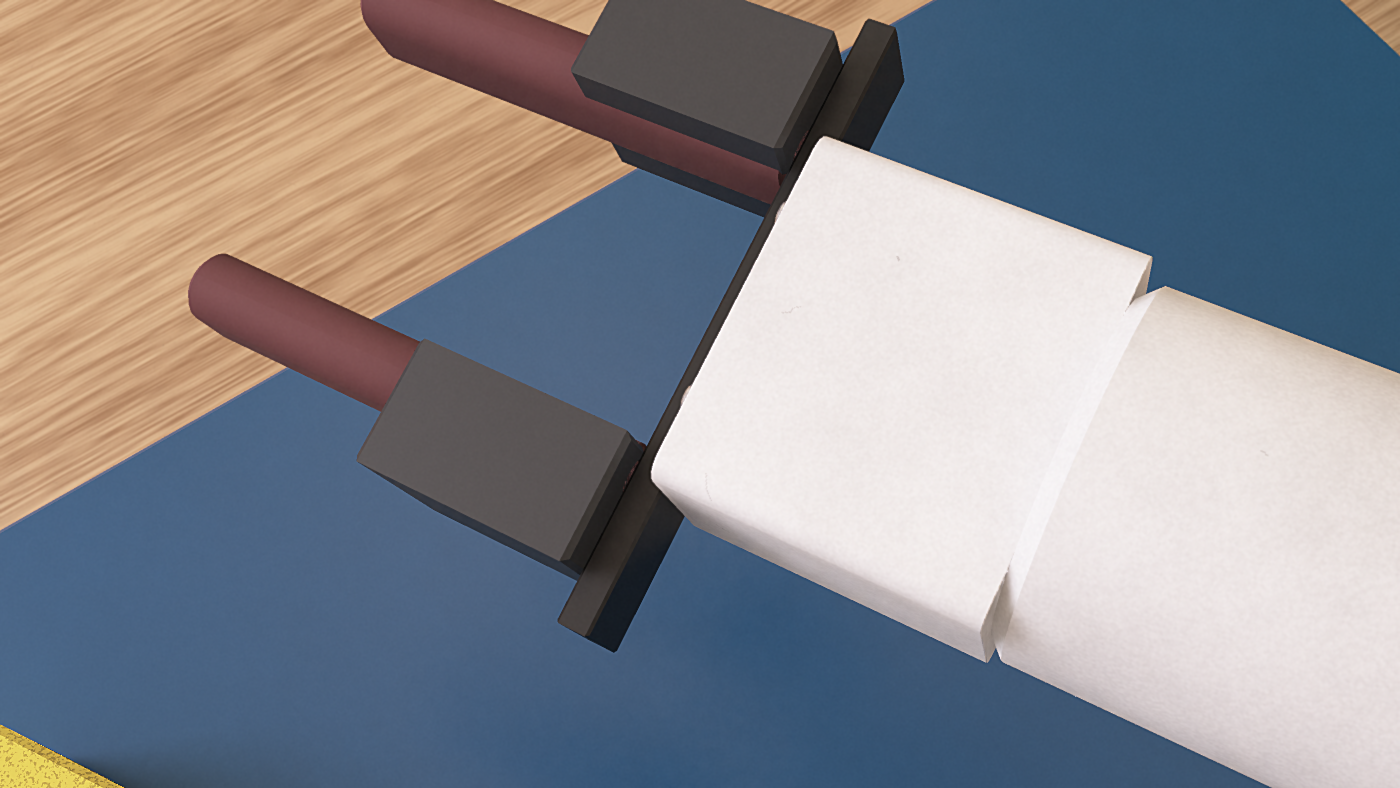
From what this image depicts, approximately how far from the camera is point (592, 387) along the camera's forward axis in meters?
0.431

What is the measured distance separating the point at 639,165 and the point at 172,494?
196 mm

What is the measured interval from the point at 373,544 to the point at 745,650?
103mm

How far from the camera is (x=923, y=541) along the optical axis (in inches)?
8.97

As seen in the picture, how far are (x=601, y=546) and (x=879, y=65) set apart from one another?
0.094 meters

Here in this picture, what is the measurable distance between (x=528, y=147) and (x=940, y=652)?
1173 mm

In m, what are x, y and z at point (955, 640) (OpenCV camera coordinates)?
(0.041, 0.039, 0.248)

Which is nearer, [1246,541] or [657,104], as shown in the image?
[1246,541]

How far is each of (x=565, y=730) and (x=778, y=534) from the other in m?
0.175

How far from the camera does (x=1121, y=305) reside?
9.15 inches

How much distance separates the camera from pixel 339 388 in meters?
0.276

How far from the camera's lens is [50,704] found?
1.312 ft

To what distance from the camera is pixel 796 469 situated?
0.235 metres

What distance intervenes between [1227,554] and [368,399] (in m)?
0.143

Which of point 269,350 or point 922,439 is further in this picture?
point 269,350

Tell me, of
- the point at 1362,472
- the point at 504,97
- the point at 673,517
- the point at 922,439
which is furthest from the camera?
the point at 504,97

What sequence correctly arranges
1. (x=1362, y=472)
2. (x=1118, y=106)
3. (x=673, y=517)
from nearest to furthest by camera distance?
(x=1362, y=472) → (x=673, y=517) → (x=1118, y=106)

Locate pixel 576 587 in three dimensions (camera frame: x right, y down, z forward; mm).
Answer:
(-20, 31, 248)

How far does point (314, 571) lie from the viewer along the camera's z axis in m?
0.412

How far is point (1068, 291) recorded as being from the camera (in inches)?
9.24

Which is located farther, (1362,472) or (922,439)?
(922,439)

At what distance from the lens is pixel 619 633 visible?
10.20 inches

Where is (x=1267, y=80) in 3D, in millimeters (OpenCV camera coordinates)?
(169, -93, 464)
